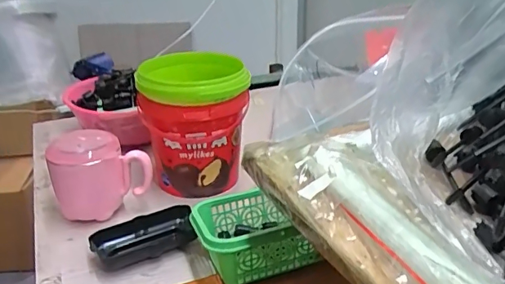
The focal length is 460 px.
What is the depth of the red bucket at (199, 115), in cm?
57.9
